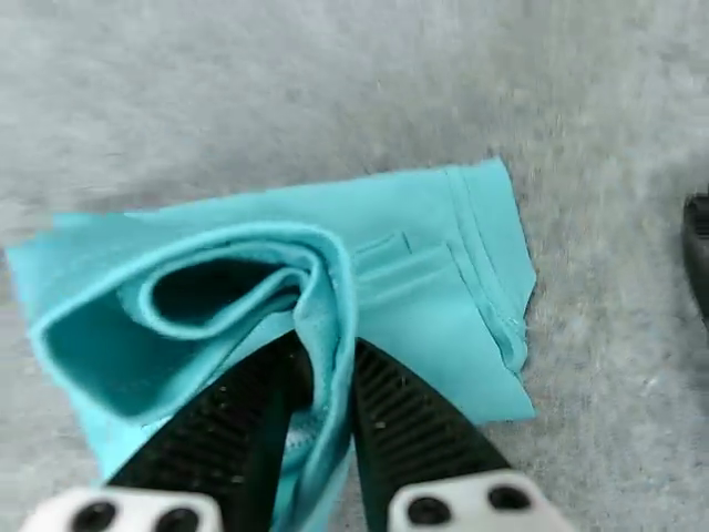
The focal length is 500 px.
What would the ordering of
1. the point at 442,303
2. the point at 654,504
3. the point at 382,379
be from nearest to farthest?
the point at 382,379
the point at 442,303
the point at 654,504

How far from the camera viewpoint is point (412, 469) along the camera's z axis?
0.083m

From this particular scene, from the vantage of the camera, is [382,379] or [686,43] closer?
[382,379]

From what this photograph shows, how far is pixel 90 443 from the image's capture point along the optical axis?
0.206m

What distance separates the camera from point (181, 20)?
221 mm

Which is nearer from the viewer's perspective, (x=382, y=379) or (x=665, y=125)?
(x=382, y=379)

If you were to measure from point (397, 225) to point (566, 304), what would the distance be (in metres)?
0.094

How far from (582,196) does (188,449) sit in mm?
214

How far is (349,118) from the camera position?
0.746ft

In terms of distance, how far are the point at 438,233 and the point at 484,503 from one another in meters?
0.147

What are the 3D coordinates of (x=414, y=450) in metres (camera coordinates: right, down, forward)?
(0.013, 0.033, 0.088)

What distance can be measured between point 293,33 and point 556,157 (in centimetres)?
13.3

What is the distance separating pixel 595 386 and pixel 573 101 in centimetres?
13.4

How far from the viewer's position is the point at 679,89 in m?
0.242

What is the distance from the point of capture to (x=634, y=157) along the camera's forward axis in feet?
0.786

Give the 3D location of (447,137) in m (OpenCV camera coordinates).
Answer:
(0.048, -0.056, 0.231)

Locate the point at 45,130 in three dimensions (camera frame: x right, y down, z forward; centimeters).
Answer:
(-12.6, -5.5, 21.6)

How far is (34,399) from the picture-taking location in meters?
0.216

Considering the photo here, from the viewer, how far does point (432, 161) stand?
231 millimetres

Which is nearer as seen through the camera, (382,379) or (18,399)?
(382,379)

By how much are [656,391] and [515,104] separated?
0.151m

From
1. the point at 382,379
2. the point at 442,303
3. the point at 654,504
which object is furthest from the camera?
the point at 654,504

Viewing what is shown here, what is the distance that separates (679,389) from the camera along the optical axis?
242 millimetres
